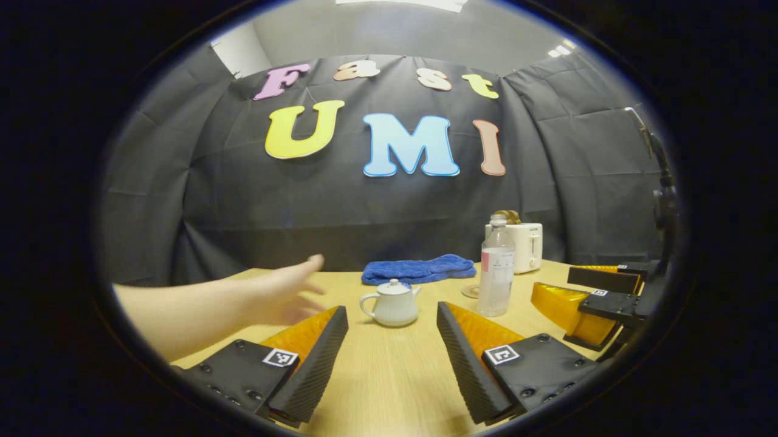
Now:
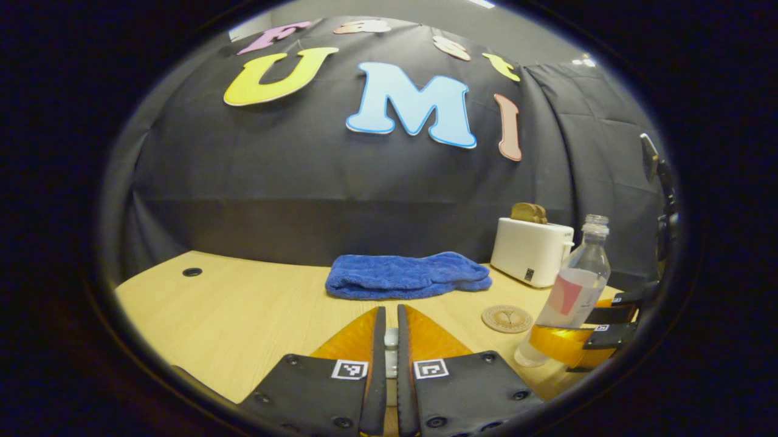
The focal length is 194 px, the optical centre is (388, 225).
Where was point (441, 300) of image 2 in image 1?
[437, 283]
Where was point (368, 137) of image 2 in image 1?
[379, 179]
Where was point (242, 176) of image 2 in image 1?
[294, 211]
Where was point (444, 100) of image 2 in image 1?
[430, 139]
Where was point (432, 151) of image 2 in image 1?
[426, 182]
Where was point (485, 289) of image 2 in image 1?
[471, 276]
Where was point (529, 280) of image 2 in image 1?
hidden
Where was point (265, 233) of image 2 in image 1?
[315, 250]
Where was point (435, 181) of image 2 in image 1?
[431, 204]
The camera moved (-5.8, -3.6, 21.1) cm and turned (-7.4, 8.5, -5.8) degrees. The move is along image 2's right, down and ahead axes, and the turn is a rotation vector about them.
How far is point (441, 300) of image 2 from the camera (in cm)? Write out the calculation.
In image 1: (437, 283)
Lens distortion: too large to triangulate
Depth by eye ≈ 33.9 cm
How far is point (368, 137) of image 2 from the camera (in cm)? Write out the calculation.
In image 1: (379, 179)
Lens distortion: too large to triangulate
Depth by eye ≈ 44.2 cm
